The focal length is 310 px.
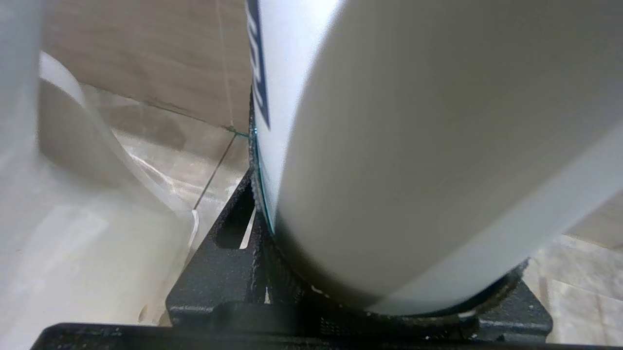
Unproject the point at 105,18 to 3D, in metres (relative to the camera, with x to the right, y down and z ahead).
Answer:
(-0.256, -0.196, 0.387)

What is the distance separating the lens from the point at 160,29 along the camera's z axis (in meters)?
0.381

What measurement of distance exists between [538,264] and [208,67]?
0.505 meters

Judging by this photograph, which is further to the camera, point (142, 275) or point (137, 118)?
point (137, 118)

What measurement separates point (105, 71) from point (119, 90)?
0.121 feet

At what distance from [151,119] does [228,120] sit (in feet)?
0.425

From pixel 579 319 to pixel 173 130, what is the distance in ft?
2.004

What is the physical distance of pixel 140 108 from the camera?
0.513m

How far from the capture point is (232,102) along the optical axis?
1.500 feet

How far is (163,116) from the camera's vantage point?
1.676 ft

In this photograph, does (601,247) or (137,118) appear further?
(137,118)

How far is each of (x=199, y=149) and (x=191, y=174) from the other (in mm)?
45

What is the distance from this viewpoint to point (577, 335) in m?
0.355

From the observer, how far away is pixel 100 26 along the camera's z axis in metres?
0.402

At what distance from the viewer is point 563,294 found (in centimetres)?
37.6

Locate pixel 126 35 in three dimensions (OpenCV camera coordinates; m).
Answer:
(-0.240, -0.181, 0.404)

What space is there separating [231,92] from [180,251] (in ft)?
0.741

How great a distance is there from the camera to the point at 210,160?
0.483 meters

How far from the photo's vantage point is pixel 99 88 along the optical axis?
517 millimetres

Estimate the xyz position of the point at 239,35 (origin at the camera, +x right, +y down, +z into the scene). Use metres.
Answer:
(-0.083, -0.161, 0.359)

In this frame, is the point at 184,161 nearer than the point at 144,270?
No
